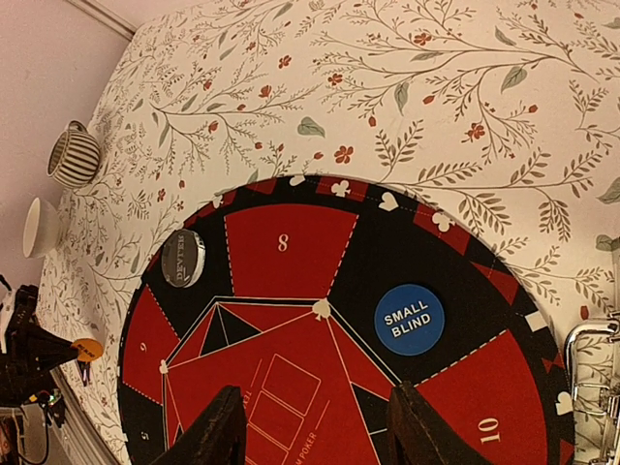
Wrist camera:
Input: How far does the TCP still need to travel forward to reach the level of the blue disc at (410,319) in centimetres? Use a full sentence.
Output: In the gripper's forward direction, the gap from the tips to the blue disc at (410,319) measures 10 centimetres.
Input: Which way must you shift to be aligned with the blue disc at (410,319): left or right? Use a full sentence.
Output: From the hand's current position, the blue disc at (410,319) is to the right.
Input: The orange disc at (91,349) sideways from the fingers: how far in centimetres? Use a full sentence.
Output: The side-to-side move that centers the gripper on the orange disc at (91,349) is 31 centimetres to the left.
Input: How far should the end effector advance along its axis to be level with the orange disc at (91,349) in centimetres? Use a full sentence.
Output: Ignoring sideways offset, the orange disc at (91,349) is ahead of the fingertips along the tool axis by 20 centimetres.
